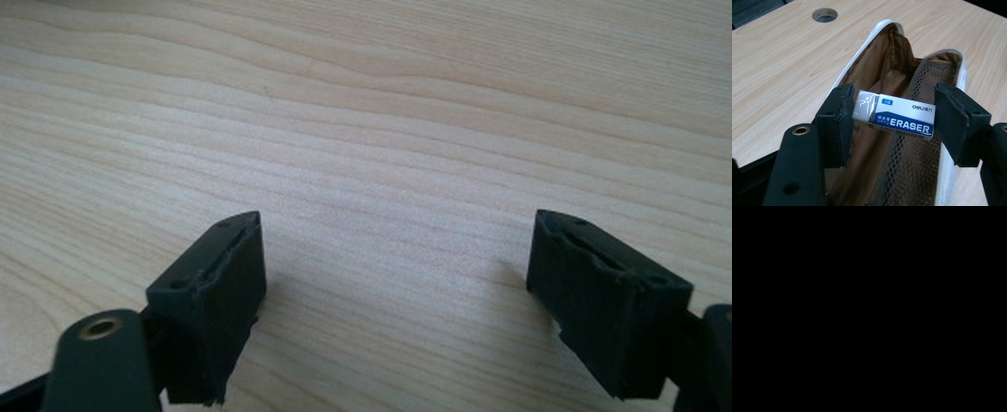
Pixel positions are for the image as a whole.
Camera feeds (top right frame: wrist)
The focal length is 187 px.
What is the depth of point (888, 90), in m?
0.274
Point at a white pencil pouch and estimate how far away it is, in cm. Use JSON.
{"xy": [901, 77], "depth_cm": 28.5}
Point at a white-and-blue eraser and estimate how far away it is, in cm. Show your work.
Pixel: (894, 116)
Endpoints: (855, 103), (934, 123)
Span in the image = √((934 − 855)² + (123 − 103)²) = 81 px
Actual span ≈ 4.2 cm
Distance from the camera = focal length × actual span ÷ span in the image = 187 × 4.2 ÷ 81 = 9.7 cm
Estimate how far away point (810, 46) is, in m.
0.321
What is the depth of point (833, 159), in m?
0.081
